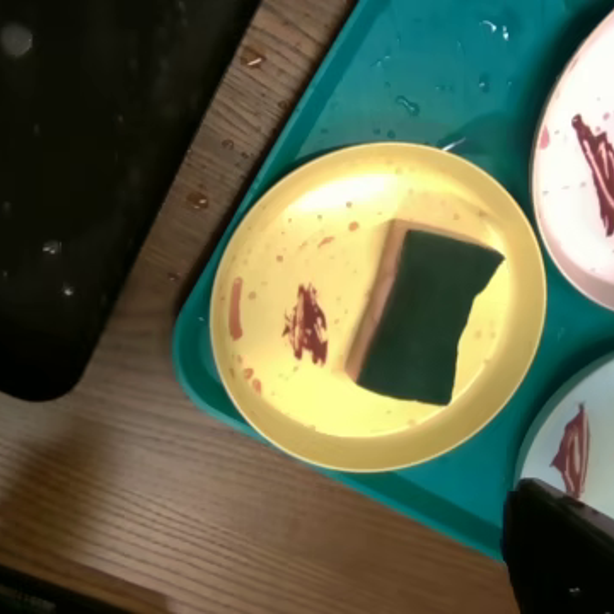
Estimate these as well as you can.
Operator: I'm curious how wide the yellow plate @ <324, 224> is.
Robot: 18.7 cm
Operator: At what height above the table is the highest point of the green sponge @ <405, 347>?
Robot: 3.7 cm
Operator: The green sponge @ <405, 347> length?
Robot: 8.9 cm
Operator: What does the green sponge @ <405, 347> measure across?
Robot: 5.1 cm
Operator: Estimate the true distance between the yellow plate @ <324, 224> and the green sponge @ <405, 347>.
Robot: 8.0 cm
